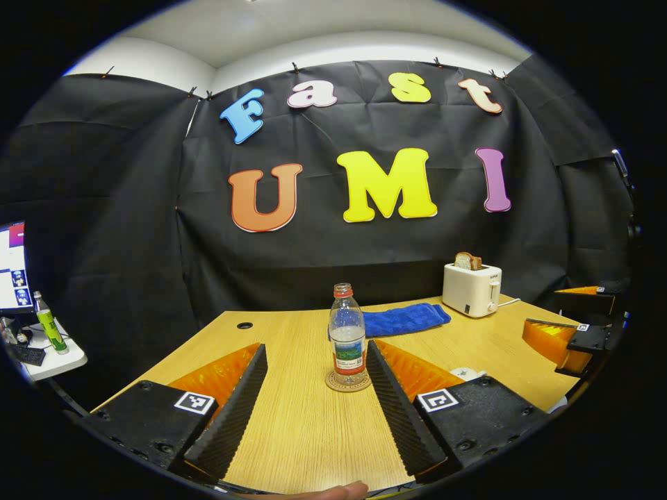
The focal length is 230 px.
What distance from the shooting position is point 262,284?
75.8 centimetres

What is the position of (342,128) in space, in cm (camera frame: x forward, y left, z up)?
(73.1, -4.1, 53.4)

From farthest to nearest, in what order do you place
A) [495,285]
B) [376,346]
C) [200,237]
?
[200,237] > [495,285] > [376,346]

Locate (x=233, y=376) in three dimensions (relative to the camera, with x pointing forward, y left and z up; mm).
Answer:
(97, 56, -82)

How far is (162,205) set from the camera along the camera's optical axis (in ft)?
2.148

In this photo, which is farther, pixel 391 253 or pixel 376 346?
pixel 391 253

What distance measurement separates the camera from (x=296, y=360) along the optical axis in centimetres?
42.2

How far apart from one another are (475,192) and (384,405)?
2.720 feet

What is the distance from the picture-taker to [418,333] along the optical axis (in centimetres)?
50.9

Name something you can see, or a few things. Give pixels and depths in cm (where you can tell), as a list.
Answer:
- green bottle [46, 325]
- wooden table [307, 430]
- clear water bottle [348, 338]
- monitor [7, 267]
- round coaster [347, 382]: 32.1 cm

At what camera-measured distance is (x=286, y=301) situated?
76.2 cm

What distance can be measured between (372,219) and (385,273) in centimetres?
21.3

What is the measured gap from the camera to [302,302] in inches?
29.88

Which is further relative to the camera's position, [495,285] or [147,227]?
[147,227]

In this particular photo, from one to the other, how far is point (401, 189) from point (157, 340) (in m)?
1.097

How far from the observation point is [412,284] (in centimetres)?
74.7

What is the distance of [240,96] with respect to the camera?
77.2 centimetres

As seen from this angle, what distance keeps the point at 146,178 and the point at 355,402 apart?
3.321 feet
